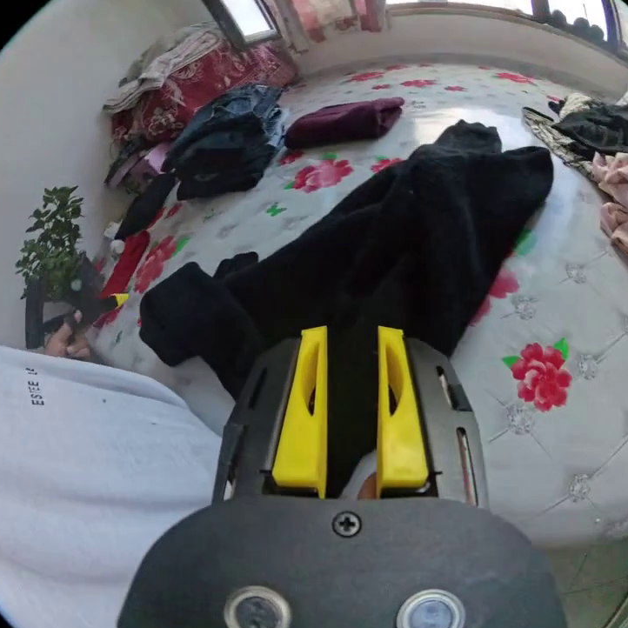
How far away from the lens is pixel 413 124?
51.5cm

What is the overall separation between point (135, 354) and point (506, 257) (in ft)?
2.412

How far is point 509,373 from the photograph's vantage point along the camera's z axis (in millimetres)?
207

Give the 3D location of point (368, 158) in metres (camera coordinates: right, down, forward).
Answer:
(0.114, -0.352, 0.482)

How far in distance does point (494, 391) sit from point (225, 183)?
2.568ft

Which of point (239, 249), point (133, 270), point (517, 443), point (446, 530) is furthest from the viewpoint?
point (133, 270)

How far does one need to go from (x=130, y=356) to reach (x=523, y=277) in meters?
0.772

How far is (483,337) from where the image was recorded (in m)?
0.237

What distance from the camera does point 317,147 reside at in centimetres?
58.9

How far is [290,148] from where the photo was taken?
2.075 ft

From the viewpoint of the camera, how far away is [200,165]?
614mm

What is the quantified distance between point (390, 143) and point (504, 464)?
65.2 cm

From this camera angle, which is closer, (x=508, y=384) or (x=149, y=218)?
(x=508, y=384)

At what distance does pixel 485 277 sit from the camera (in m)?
0.253

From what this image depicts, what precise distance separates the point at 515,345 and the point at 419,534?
27.5 cm

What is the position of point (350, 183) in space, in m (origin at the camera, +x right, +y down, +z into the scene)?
(0.068, -0.267, 0.455)

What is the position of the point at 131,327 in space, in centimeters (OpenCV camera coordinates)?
(-48.1, 2.6, 54.6)

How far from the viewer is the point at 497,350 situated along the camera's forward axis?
22.4 centimetres

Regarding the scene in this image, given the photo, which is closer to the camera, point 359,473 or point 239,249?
point 359,473

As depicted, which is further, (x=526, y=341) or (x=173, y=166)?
(x=173, y=166)

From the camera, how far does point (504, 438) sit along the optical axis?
18.0 cm

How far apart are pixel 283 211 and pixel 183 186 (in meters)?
0.475

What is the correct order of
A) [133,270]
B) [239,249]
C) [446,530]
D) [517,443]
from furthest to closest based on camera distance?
[133,270]
[239,249]
[517,443]
[446,530]
